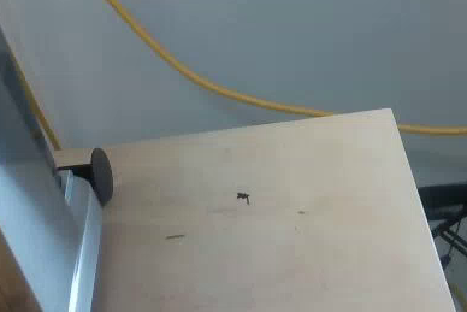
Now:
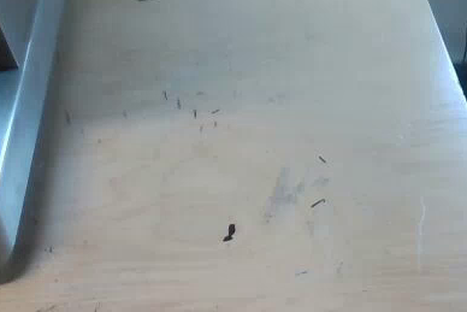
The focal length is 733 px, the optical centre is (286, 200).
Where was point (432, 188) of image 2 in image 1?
out of view
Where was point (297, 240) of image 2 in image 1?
out of view
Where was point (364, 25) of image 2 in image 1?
[376, 273]
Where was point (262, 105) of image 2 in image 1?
out of view
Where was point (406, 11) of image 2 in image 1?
[414, 258]
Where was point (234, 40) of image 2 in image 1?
[256, 287]
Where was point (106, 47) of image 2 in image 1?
[138, 293]
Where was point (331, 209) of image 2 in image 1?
out of view
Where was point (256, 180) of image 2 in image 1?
out of view
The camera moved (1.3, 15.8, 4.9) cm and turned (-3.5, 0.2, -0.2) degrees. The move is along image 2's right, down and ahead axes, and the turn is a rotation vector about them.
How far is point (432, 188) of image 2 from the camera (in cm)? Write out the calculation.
Match in image 1: out of view, so can't triangulate
Depth ≈ 44.7 cm
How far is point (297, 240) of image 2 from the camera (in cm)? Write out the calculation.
Match in image 1: out of view, so can't triangulate
Depth ≈ 42.8 cm
